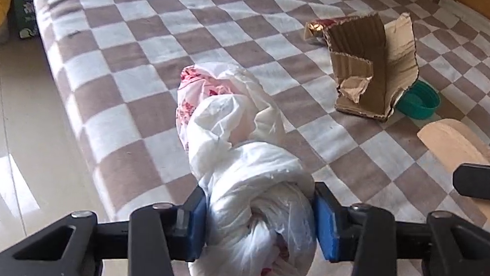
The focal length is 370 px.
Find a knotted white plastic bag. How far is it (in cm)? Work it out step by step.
Pixel: (244, 164)
Edge pixels: (196, 179), (307, 169)
Size in pixels = √((307 - 196)² + (179 - 169)²) = 111 px
Physical size ≈ 4.1 cm
Depth = focal length · physical size / size in pixels = 370 · 4.1 / 111 = 13.7 cm
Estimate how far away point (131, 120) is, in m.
0.256
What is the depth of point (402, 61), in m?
0.336
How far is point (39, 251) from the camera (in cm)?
7.4
